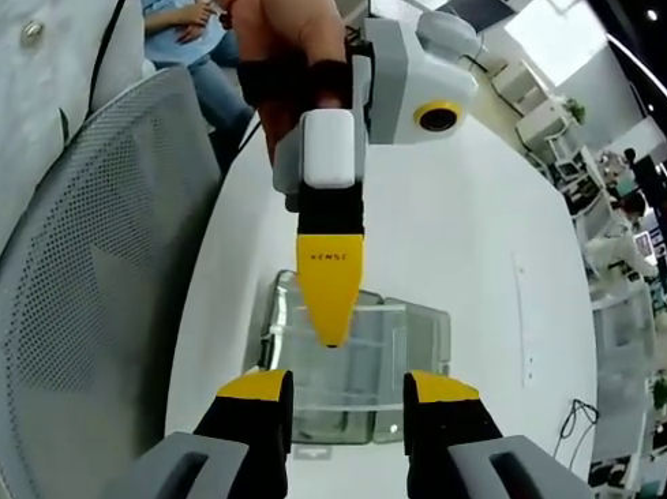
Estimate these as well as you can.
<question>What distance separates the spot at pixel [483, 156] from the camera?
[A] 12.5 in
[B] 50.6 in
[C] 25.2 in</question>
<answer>[C]</answer>
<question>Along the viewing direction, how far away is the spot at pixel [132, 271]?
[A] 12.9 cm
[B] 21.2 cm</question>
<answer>[B]</answer>
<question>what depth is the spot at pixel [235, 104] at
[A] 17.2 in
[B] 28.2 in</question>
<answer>[B]</answer>
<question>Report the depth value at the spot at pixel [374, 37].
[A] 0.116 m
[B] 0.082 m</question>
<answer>[A]</answer>
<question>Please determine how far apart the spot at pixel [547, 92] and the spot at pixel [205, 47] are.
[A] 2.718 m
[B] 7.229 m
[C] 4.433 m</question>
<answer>[C]</answer>
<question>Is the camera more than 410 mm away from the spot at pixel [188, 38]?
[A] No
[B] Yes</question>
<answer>[B]</answer>
